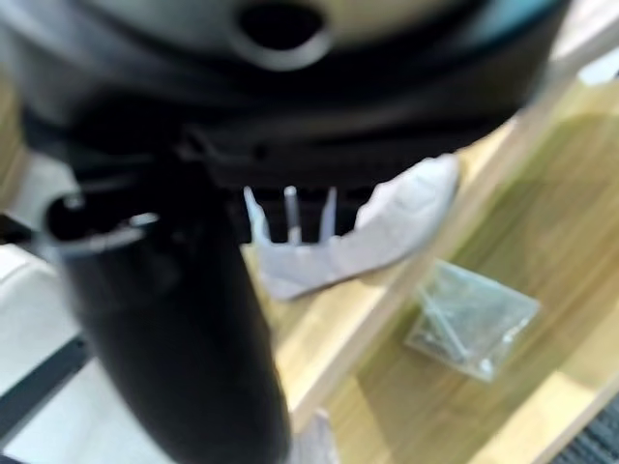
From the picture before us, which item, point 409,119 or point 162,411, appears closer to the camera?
point 409,119

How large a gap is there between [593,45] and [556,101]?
0.081ft

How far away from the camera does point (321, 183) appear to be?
69mm

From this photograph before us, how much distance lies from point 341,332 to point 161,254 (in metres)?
0.159

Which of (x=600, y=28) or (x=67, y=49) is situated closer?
(x=67, y=49)

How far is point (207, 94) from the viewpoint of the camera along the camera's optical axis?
0.151 ft

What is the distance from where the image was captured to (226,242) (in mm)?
73

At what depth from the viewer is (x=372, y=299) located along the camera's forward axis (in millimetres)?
187

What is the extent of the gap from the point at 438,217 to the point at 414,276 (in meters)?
0.040

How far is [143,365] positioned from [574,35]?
18.1cm

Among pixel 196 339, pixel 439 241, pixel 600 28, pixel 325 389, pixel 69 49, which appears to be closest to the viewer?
pixel 69 49

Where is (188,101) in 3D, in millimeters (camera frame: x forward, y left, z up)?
(47, 19, 22)

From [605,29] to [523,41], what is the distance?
0.111 meters

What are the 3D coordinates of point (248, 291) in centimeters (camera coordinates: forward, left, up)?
(8.1, 1.7, -1.4)

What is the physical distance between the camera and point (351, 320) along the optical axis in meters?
0.195

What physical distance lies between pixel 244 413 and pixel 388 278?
0.122 metres

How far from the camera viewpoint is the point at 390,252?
0.602 ft

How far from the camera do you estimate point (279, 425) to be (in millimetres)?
103

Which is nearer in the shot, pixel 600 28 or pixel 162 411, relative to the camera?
pixel 162 411

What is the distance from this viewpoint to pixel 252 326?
0.274ft

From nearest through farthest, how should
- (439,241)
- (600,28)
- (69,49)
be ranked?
(69,49), (600,28), (439,241)

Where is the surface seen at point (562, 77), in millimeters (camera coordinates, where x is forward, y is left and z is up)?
(119, -104, 66)

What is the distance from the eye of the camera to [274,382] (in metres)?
0.097
